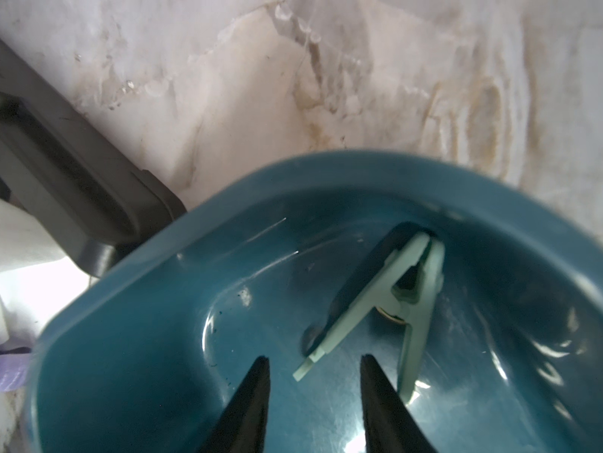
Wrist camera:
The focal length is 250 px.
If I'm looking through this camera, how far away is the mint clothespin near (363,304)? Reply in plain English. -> It's roughly 95 mm from the lens.
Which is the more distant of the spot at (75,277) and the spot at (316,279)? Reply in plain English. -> The spot at (75,277) is the more distant one.
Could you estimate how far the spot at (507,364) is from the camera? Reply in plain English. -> About 85 mm.
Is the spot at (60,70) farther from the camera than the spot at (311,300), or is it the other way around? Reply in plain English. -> Farther: the spot at (60,70)
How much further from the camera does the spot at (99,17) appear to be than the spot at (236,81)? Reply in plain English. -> Just about 28 mm.
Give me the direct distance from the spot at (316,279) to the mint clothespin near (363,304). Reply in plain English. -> It comes to 24 mm.
